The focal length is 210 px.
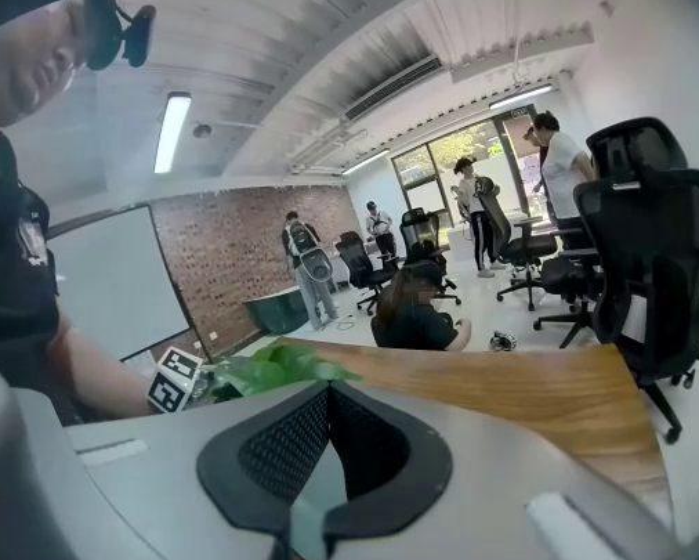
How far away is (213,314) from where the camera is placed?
2567mm

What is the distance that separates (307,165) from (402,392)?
4086 millimetres

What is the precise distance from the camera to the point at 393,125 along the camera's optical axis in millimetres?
3586

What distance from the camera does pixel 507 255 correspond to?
169.7 cm

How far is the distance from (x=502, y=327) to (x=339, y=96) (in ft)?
10.545

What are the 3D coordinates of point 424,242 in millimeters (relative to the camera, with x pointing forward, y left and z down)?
(2290, -851, -419)

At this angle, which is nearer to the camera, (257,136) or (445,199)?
(257,136)

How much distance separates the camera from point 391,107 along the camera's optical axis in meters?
2.338

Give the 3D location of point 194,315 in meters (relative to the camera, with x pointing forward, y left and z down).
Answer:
(2.350, 2.077, 0.486)

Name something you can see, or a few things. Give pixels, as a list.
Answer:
- leaves [267,369]

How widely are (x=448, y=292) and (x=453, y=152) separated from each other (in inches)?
136.18

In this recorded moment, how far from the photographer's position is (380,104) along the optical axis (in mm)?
2171

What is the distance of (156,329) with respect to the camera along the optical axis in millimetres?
1027

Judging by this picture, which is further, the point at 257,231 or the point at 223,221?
the point at 257,231

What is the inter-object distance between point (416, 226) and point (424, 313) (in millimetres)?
1558

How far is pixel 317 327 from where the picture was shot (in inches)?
109.71

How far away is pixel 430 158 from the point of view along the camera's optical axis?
169.21 inches

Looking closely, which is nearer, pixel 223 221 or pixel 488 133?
pixel 223 221
